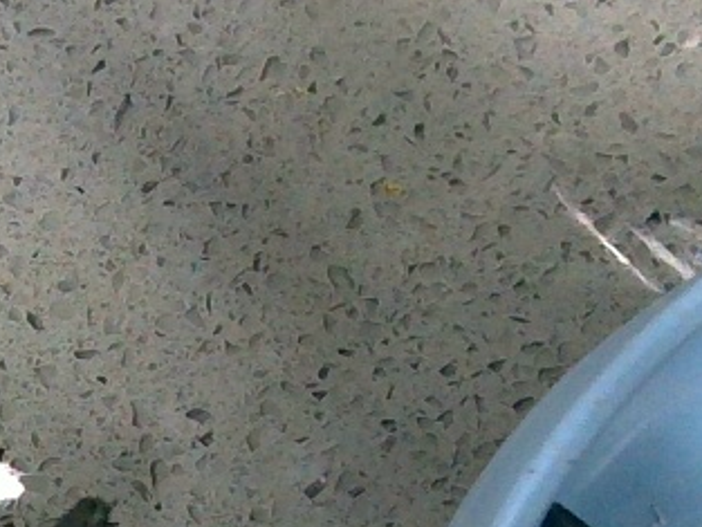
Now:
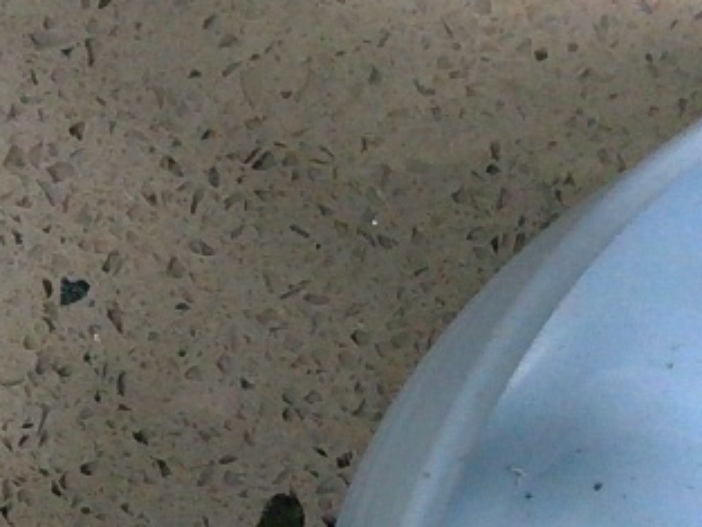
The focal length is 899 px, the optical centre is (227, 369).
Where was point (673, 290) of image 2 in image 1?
out of view
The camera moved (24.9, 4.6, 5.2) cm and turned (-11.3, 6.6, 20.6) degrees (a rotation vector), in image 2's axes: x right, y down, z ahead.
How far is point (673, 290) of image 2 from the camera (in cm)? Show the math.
In image 1: out of view, so can't triangulate
Estimated depth ≈ 11.7 cm
